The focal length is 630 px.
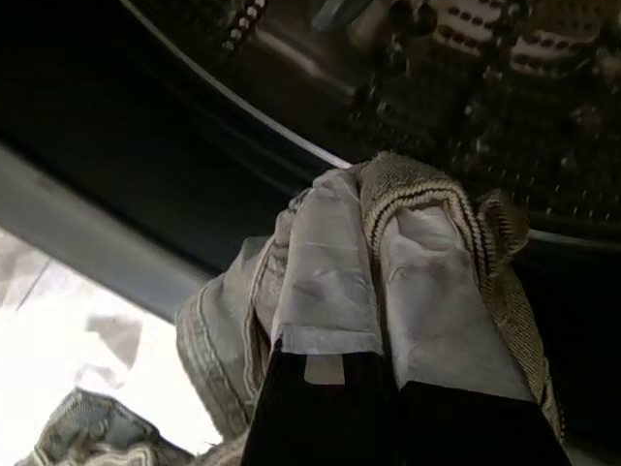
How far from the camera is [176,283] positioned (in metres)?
0.414

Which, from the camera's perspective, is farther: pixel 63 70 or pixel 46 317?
pixel 46 317

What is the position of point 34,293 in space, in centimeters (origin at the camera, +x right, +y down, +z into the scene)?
(-33.9, 7.3, 77.3)

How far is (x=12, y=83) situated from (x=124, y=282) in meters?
0.149

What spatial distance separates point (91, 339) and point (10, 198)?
415 millimetres

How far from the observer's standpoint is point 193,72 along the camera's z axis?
0.375 metres

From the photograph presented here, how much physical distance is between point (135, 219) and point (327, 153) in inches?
4.80

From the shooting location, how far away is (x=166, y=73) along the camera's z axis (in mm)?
366

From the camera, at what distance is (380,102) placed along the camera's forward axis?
1.281 ft

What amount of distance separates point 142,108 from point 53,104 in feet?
0.169

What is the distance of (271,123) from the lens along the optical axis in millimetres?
391

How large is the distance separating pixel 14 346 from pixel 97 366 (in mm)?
108

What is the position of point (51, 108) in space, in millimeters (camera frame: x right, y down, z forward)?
(-134, -65, 321)

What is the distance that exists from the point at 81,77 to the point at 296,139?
0.427 feet

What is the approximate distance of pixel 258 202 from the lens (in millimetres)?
383

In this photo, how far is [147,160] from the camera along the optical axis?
358 mm

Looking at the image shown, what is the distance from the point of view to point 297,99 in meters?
0.403

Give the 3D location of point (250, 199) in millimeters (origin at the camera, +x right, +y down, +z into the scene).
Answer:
(-37, -21, 383)

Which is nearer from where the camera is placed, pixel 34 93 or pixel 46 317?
pixel 34 93

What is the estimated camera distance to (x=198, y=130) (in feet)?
1.238
